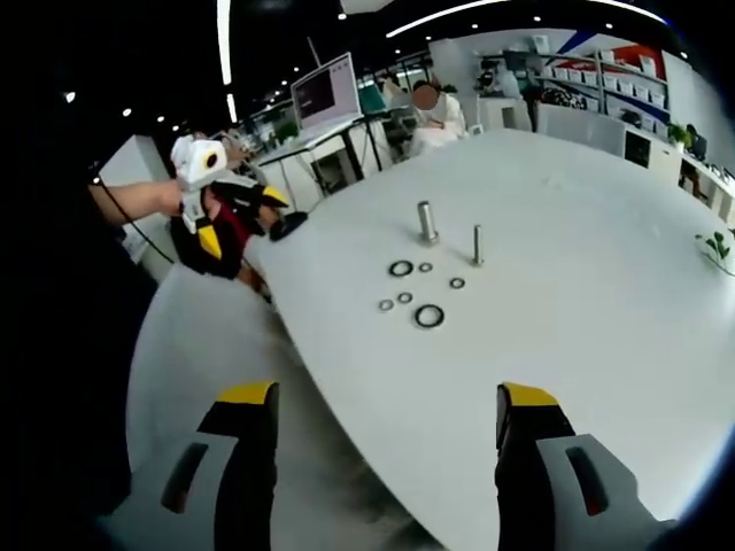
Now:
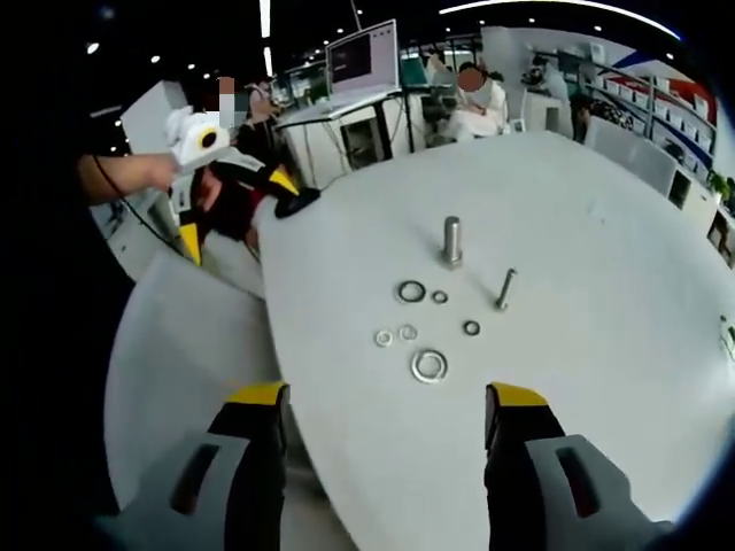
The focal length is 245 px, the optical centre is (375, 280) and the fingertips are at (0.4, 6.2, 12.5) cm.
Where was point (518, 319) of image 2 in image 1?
[495, 270]
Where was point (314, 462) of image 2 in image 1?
[342, 426]
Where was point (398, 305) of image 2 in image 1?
[391, 280]
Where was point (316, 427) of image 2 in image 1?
[336, 395]
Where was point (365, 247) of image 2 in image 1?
[355, 245]
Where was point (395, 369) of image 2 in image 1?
[399, 325]
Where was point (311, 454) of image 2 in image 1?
[339, 417]
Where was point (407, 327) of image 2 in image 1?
[403, 294]
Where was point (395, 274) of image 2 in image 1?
[385, 259]
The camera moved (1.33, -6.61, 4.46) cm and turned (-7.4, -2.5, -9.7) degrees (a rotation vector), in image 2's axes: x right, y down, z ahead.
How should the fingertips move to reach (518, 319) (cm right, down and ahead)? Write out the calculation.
In image 1: (495, 270)
Lens distortion: too large to triangulate
Depth by eye ≈ 23.4 cm
Right of the camera ≈ 15.7 cm
Down from the camera ≈ 4.3 cm
Offset = (right, down, depth) − fingertips = (15.7, 4.3, 23.4) − (0.4, 6.2, 12.5) = (15.3, -1.9, 10.9) cm
Would closing now pinch that exact spot? no
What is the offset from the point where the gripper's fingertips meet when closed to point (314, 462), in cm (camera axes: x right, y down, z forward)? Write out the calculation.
In image 1: (342, 426)
Lens distortion: too large to triangulate
Depth by eye ≈ 17.7 cm
Right of the camera ≈ -5.7 cm
Down from the camera ≈ 16.9 cm
Offset = (right, down, depth) − fingertips = (-5.7, 16.9, 17.7) − (0.4, 6.2, 12.5) = (-6.1, 10.7, 5.2) cm
Would closing now pinch that exact spot? no
